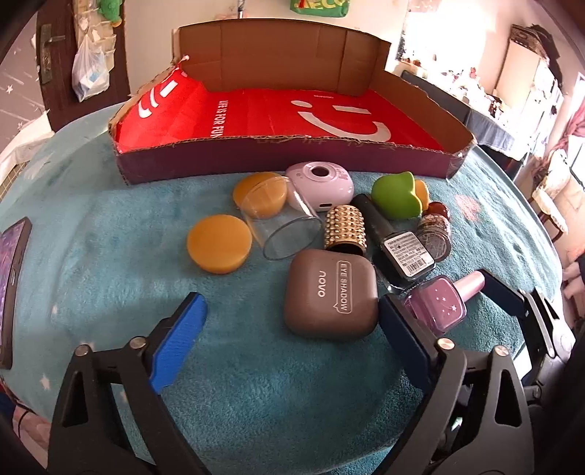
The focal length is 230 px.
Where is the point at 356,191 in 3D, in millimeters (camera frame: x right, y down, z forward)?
(57, -36, 187)

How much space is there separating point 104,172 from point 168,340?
215mm

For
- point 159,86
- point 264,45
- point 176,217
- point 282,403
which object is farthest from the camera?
point 264,45

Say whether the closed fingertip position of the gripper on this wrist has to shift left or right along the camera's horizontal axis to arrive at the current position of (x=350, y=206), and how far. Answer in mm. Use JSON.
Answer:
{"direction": "right", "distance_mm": 39}

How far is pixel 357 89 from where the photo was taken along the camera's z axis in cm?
35.9

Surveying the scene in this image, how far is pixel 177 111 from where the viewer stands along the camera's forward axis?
220 mm

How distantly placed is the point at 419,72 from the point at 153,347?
1847 millimetres

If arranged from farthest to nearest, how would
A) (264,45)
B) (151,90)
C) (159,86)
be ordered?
(264,45) > (159,86) > (151,90)

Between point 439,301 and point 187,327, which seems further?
point 439,301

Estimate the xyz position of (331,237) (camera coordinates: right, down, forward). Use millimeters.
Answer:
(23, 2, 129)

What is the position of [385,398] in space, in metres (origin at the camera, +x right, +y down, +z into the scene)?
(0.050, 0.087, 0.087)

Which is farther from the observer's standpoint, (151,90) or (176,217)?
(151,90)

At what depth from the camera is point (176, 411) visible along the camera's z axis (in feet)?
0.240

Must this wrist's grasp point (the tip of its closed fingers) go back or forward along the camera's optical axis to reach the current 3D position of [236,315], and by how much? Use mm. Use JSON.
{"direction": "back", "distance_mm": 18}

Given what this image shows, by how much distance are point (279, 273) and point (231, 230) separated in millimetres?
37

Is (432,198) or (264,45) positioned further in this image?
(264,45)

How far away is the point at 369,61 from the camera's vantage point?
31.1 cm

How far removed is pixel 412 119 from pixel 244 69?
285 mm

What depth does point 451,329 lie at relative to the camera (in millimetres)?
113

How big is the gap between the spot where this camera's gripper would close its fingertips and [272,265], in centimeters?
1.9

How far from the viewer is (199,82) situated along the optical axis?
0.970ft

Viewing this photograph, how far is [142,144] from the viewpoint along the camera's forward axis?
0.164 metres

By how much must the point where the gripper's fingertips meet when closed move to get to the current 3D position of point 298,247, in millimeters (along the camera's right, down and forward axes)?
(5, -26, 14)

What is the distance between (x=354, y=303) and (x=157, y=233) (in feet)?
0.437

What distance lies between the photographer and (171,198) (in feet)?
0.525

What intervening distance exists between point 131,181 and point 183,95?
0.173m

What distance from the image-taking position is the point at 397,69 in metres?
1.173
